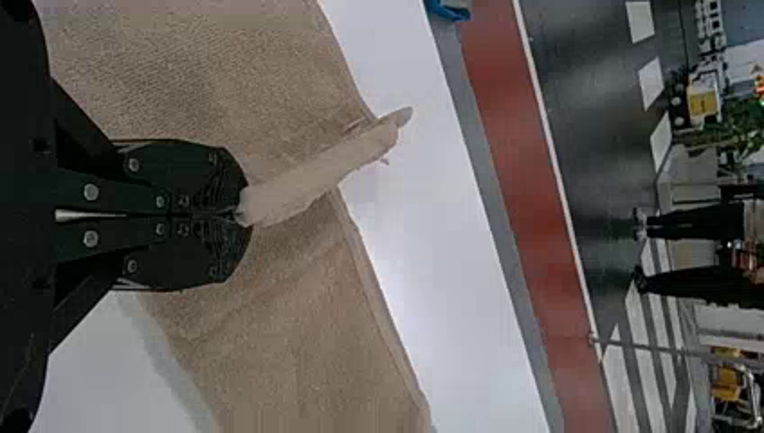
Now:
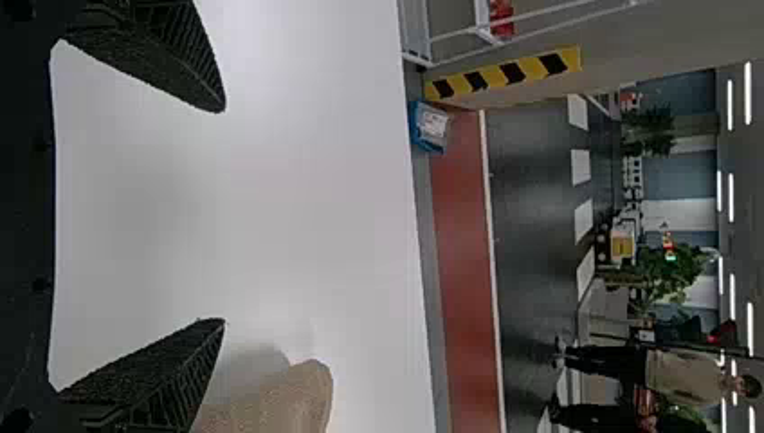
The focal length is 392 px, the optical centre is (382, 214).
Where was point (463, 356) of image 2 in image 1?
[533, 233]
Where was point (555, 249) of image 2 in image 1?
[622, 118]
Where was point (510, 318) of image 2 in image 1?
[579, 193]
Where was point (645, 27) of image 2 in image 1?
out of view
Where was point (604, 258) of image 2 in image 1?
[682, 122]
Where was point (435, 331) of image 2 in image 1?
[497, 209]
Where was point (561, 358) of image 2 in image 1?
[642, 229]
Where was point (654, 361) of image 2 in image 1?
[753, 212]
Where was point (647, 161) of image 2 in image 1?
[728, 0]
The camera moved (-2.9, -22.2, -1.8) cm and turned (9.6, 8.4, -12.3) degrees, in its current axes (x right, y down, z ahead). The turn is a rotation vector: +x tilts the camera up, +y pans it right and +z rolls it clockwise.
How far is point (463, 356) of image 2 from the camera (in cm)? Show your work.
Same point in image 1: (533, 233)
Lens distortion: small
Without the rotation = (533, 233) rotated by (-9.6, -8.4, 12.3) degrees = (459, 323)
Disparity in y = 323 - 356 = -33 px
Pixels from centre = 323 - 214 = 109 px
Depth = (focal length × move down - pixels from centre × move ahead) / disparity = (392 × (-22.2) - 109 × (-1.8)) / (-33) = (-8702.4 - (-196.2)) / (-33) = -8506.2 / (-33) = 257.8 cm
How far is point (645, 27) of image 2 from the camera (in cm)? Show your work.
Same point in image 1: out of view, so can't triangulate
Estimated depth ≈ 157.3 cm
